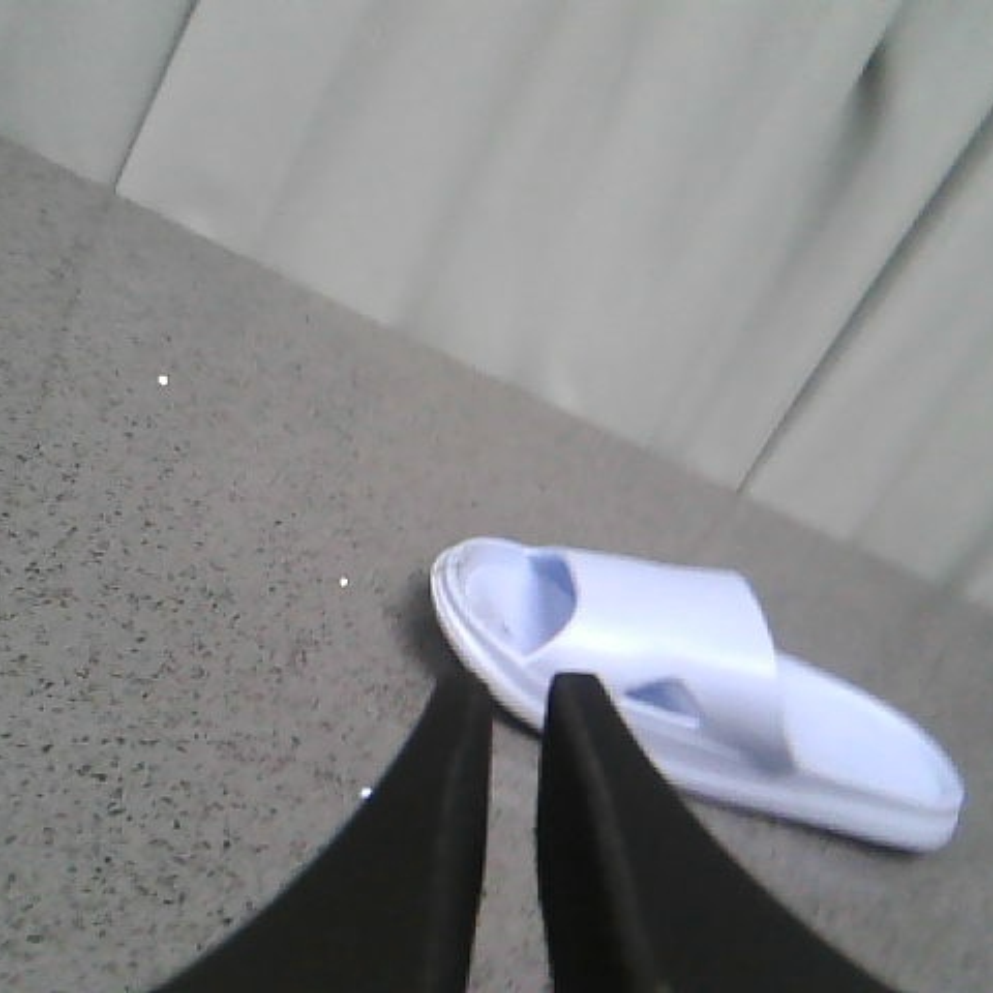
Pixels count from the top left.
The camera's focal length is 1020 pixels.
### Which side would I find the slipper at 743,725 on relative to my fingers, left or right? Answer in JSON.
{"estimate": "right"}

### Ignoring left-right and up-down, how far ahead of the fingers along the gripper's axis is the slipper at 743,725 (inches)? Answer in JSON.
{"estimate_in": 8.2}

